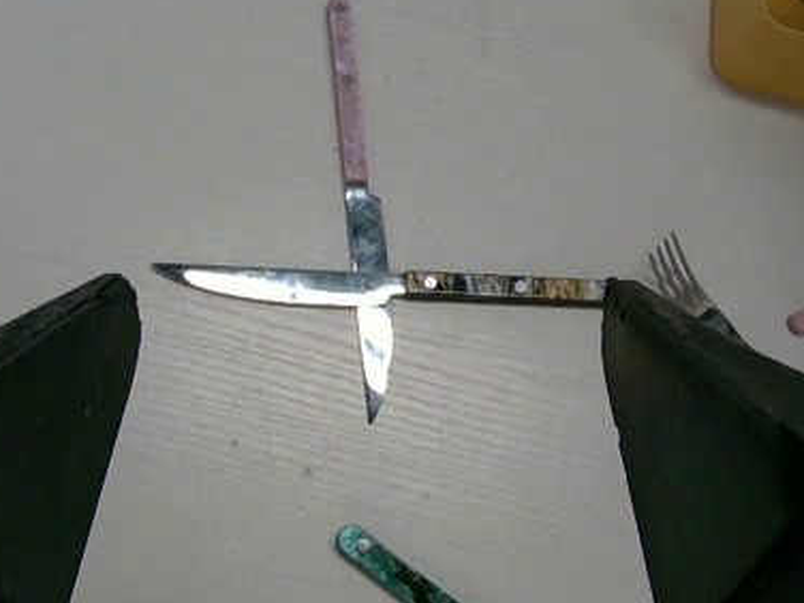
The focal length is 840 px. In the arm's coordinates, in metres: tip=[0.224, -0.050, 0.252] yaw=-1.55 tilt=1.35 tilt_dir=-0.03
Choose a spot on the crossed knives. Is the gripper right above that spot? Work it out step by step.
Crossed knives: at (370, 289)
Going straight down, the gripper lands at: (261, 482)
Offset right in the image ≈ 0.046 m
Offset up in the image ≈ 0.091 m
Image right, in the arm's axes = (cos(yaw), sin(yaw)) = (cos(-1.55), sin(-1.55)) = (0.021, -1.000)
Image up, in the arm's axes = (-sin(yaw), cos(yaw)) = (1.000, 0.021)
Move = offset right × image right + offset up × image up = 0.046 × (0.021, -1.000) + 0.091 × (1.000, 0.021) = (0.092, -0.044) m
Goal = tip + move = (0.224, -0.050) + (0.092, -0.044) = (0.316, -0.094) m
Distance to move = √(0.092² + (-0.044)²) = 0.102 m
Lined up (within 0.02 m)? 0.102 ≥ 0.02, so no
